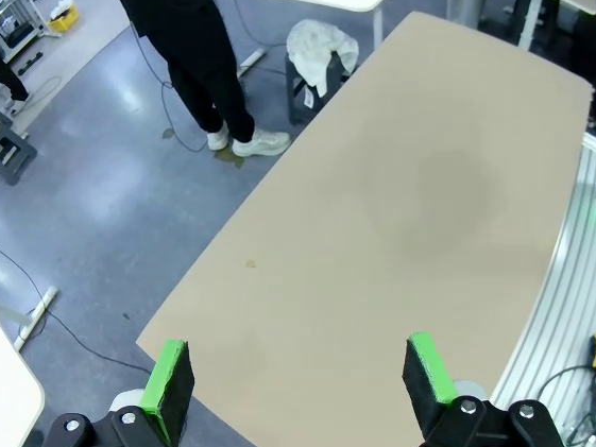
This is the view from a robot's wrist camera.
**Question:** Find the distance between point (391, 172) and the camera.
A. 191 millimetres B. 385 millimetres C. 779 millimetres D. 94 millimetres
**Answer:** C.

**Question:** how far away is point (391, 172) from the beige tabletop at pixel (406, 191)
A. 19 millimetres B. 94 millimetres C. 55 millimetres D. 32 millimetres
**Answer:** C.

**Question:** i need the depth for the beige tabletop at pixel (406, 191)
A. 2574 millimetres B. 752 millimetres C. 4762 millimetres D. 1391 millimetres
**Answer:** B.

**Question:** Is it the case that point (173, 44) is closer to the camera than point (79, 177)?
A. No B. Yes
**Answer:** B.

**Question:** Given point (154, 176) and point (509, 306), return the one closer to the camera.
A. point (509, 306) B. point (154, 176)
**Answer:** A.

